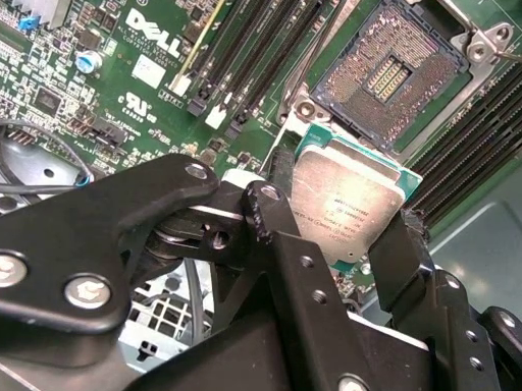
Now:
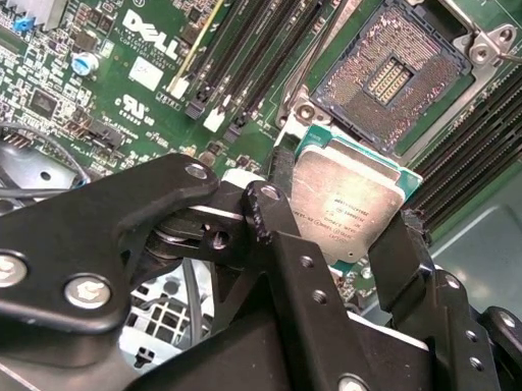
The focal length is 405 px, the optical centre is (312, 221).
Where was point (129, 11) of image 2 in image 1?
[133, 10]
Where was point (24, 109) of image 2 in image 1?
[29, 107]
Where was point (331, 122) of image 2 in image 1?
[331, 119]
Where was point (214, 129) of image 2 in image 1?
[216, 126]
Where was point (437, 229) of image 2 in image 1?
[436, 225]
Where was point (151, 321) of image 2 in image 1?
[153, 316]
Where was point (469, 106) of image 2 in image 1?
[467, 103]
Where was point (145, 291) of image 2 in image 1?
[147, 287]
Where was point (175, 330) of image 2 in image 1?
[177, 325]
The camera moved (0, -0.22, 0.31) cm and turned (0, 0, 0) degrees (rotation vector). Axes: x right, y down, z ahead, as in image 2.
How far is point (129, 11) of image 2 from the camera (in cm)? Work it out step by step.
In image 1: (133, 10)
Lens distortion: small
Corrected for the turn = (133, 10) rotated by (0, 0, 0) degrees = (133, 10)
Shift in x = 133 - 129 = 4 px, too small to triangulate
Depth by eye ~ 17.8 cm
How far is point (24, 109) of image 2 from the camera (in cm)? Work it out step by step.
In image 1: (29, 107)
Lens distortion: small
Corrected for the turn = (29, 107) rotated by (0, 0, 0) degrees = (29, 107)
Shift in x = 29 - 24 = 5 px, too small to triangulate
Depth by eye ~ 20.4 cm
